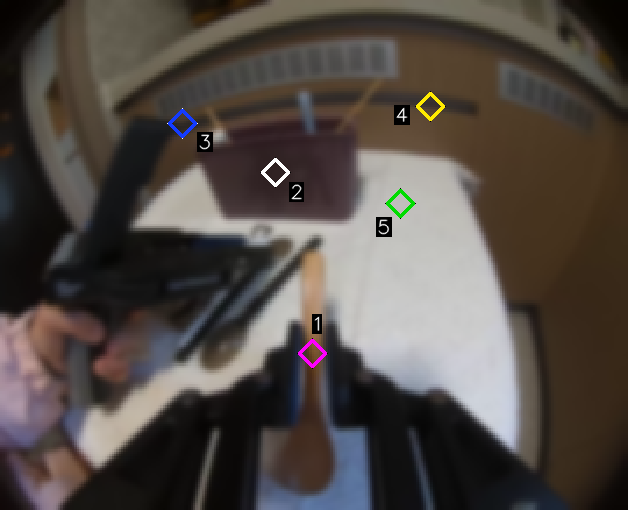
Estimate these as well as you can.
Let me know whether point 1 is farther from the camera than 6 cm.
Yes
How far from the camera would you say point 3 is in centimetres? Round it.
48
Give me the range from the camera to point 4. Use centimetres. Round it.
33
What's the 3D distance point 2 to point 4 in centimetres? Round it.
33
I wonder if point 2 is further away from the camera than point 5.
No
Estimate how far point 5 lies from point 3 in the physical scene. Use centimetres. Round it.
57
